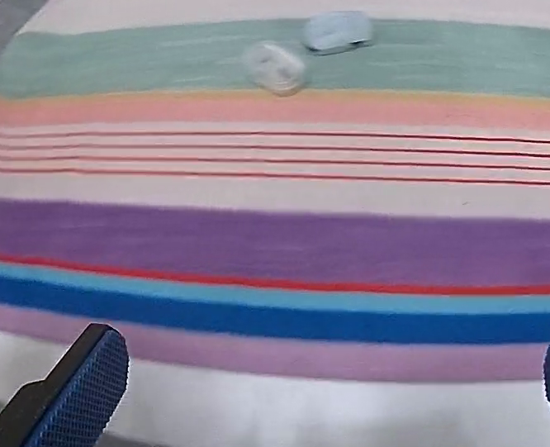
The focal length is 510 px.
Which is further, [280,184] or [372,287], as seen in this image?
[280,184]

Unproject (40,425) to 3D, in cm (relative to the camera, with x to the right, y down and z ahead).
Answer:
(-4.2, 3.5, 7.7)

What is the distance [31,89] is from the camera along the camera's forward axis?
452mm

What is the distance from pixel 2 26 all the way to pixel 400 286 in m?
1.47

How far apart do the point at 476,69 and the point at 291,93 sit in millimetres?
153

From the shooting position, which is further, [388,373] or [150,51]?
[150,51]

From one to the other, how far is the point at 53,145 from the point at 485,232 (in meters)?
0.36

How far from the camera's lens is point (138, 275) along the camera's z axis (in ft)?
1.14

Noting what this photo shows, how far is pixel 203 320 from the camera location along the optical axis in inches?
12.84

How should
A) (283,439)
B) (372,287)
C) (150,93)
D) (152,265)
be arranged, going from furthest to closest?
(150,93) > (152,265) > (372,287) > (283,439)

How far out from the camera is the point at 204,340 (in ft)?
1.05

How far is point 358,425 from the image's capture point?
0.28m

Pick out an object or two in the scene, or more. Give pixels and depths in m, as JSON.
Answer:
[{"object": "white table", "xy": [331, 439], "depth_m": 0.281}, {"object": "striped cloth", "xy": [306, 229], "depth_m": 0.342}]

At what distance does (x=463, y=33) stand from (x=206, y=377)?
34.4cm

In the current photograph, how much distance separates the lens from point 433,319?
0.986ft

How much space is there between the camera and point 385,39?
16.02 inches

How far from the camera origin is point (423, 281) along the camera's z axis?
31.2cm

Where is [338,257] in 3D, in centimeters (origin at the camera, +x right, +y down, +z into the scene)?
(4.1, 2.2, 33.0)
